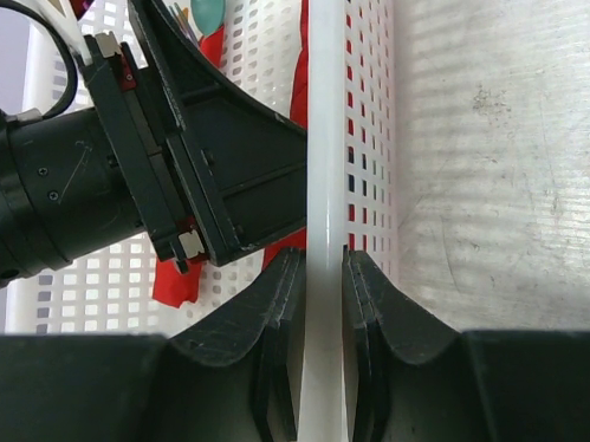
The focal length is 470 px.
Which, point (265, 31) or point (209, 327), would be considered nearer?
point (209, 327)

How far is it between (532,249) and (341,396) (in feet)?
0.375

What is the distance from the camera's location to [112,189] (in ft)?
0.581

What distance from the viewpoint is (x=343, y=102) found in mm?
137

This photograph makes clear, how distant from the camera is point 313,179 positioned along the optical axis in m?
0.135

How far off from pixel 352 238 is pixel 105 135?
100 mm

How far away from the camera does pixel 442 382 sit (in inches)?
1.50

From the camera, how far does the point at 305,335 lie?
128 mm

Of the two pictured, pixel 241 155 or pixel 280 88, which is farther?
pixel 280 88

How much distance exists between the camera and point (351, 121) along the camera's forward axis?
0.151 meters

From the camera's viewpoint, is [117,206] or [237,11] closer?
[117,206]

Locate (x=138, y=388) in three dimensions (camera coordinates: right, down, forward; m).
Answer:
(-0.010, 0.011, 0.032)

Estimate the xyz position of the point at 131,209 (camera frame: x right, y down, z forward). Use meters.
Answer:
(-0.063, -0.005, 0.184)

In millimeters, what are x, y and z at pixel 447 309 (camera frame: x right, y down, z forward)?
(72, 41, 217)

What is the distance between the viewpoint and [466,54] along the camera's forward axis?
8.50 inches

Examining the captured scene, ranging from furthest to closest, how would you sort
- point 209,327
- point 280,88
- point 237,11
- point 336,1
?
point 237,11, point 280,88, point 336,1, point 209,327

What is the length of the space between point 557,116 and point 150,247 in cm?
28.6

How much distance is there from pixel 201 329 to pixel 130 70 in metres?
0.126

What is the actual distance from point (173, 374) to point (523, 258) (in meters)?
0.193

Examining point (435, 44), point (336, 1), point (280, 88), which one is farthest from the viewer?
point (280, 88)

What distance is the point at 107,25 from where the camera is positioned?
1.123ft

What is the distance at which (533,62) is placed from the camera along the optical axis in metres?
0.194

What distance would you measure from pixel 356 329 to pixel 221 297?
249 millimetres
